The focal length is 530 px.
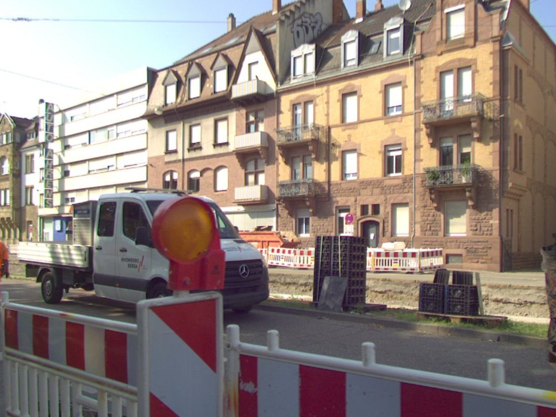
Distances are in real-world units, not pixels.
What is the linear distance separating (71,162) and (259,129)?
83.1 feet

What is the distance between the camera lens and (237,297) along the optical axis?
333 inches

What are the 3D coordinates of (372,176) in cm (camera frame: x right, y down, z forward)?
(560, -180, 3132)

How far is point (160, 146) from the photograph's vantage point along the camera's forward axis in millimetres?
44296

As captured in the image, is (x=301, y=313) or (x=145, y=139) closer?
(x=301, y=313)

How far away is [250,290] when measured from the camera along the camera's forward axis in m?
8.86

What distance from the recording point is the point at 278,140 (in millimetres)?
35360

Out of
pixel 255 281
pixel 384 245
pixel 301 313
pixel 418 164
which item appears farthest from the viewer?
pixel 418 164

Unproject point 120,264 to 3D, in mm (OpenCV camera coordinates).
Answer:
(-2817, 974, 9360)

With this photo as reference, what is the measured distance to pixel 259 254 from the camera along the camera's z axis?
914cm

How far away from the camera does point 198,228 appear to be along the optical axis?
35.5 feet

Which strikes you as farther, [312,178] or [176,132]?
[176,132]

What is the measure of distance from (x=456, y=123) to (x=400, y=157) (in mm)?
5849

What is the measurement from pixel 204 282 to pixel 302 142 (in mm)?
25928

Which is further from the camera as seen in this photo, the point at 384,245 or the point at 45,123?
the point at 45,123

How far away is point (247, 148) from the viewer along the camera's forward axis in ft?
121

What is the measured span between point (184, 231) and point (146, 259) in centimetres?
78

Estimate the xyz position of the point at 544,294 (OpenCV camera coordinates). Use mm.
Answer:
(7279, 2282, 14506)

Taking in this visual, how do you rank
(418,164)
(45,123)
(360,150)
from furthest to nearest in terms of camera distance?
(45,123) > (360,150) > (418,164)

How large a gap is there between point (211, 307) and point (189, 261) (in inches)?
32.0

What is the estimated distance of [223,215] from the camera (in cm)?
1013

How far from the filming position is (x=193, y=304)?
26.7ft

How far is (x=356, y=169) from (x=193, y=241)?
24246 millimetres
